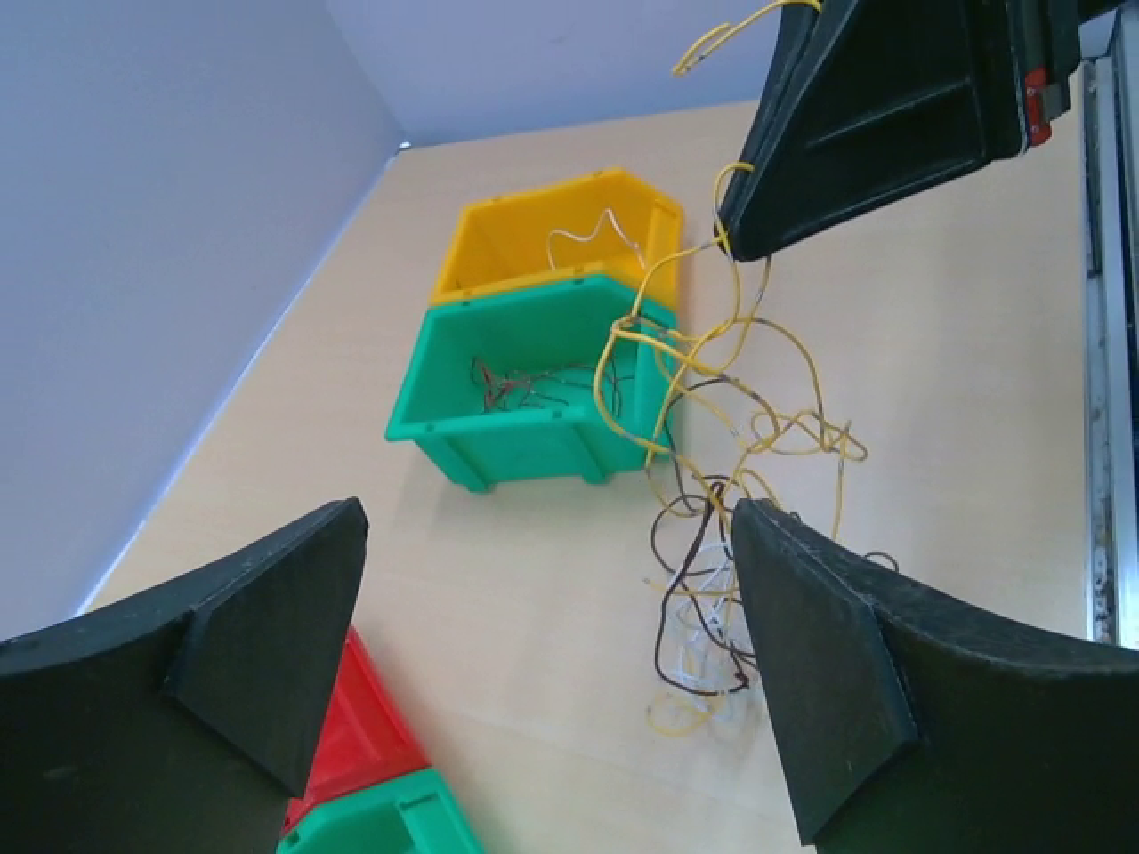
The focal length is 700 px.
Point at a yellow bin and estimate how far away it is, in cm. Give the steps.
Location: (607, 223)
Edges: (453, 243), (681, 223)
Size in pixels = √((681 - 453)² + (243 - 223)²) = 229 px
Actual size ≈ 18.2 cm
Depth = focal length · actual size / size in pixels = 700 · 18.2 / 229 = 55.6 cm
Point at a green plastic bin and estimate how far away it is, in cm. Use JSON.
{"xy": [488, 436], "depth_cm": 44.4}
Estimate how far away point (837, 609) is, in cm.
9.3
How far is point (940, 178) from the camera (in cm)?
20.4
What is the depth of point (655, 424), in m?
0.439
